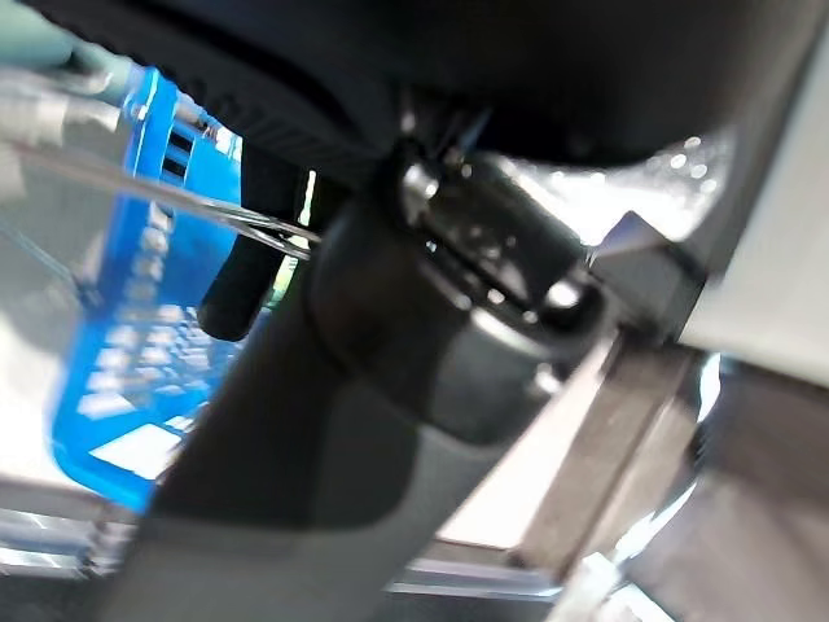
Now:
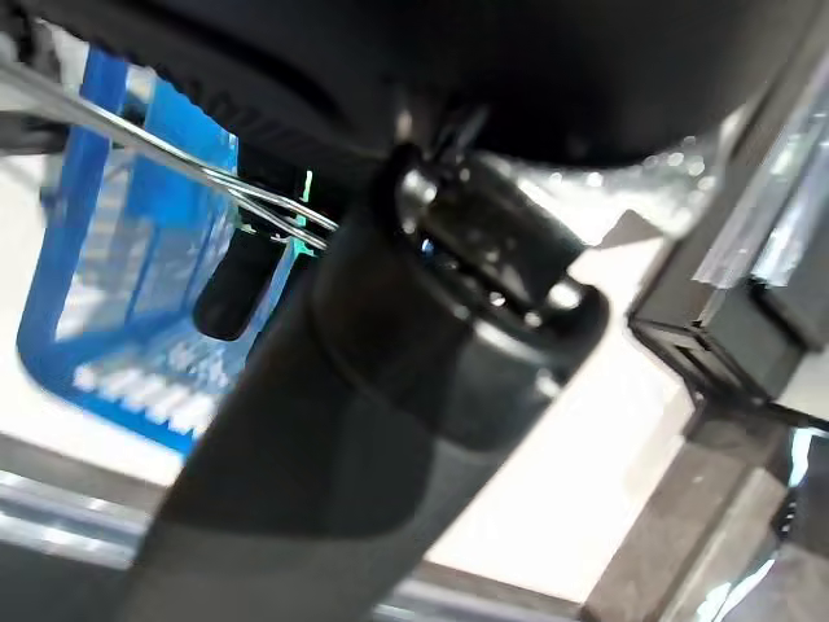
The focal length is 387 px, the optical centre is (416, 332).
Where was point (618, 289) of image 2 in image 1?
hidden
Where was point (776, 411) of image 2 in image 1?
[678, 354]
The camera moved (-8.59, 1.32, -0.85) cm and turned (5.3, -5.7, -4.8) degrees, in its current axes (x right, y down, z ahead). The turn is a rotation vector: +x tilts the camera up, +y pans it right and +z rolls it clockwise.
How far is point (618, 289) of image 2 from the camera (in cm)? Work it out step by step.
In image 1: hidden, so can't triangulate
Depth by eye ≈ 69.7 cm
